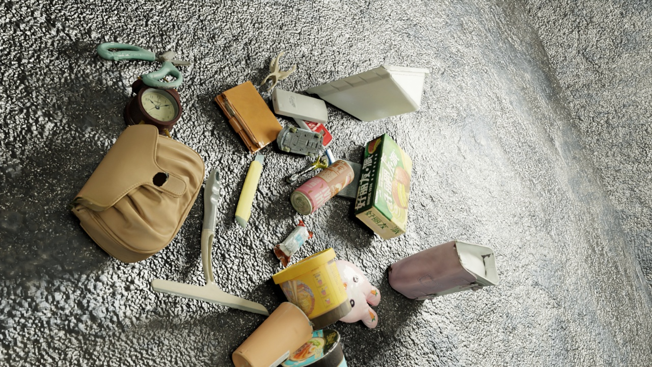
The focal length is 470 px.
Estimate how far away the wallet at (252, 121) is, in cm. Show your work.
Edges: (231, 88), (268, 144)
Physical span ≈ 13.4 cm
Apparent span = √((268 - 231)² + (144 - 88)²) = 67 px
Distance from the camera = focal length × physical span / apparent span = 470 × 13.4 / 67 = 94.0 cm
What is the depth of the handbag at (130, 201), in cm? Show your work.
Edges: (178, 141), (102, 248)
Physical span ≈ 19.7 cm
Apparent span = √((178 - 102)² + (248 - 141)²) = 131 px
Distance from the camera = focal length × physical span / apparent span = 470 × 19.7 / 131 = 70.7 cm
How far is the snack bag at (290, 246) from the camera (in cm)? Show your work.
Edges: (306, 228), (278, 258)
Physical span ≈ 7.9 cm
Apparent span = √((306 - 278)² + (258 - 228)²) = 41 px
Distance from the camera = focal length × physical span / apparent span = 470 × 7.9 / 41 = 90.6 cm
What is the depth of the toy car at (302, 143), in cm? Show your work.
Edges: (276, 137), (323, 146)
Physical span ≈ 9.9 cm
Apparent span = √((323 - 276)² + (146 - 137)²) = 48 px
Distance from the camera = focal length × physical span / apparent span = 470 × 9.9 / 48 = 96.9 cm
